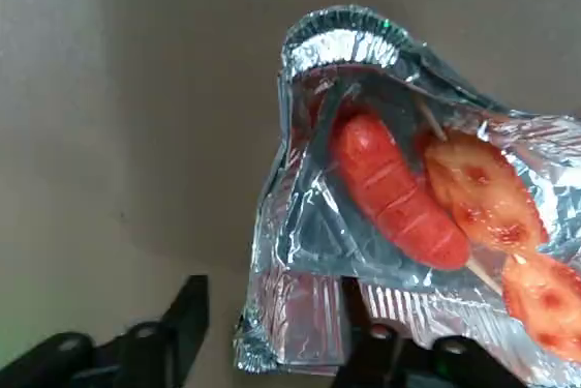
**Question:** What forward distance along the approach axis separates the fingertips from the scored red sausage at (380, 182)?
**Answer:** 1.1 in

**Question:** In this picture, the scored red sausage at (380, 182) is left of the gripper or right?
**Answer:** right

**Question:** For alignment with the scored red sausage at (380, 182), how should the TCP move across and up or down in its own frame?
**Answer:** 1.8 in right, 1.6 in up

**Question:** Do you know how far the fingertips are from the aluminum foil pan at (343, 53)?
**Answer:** 3.7 in

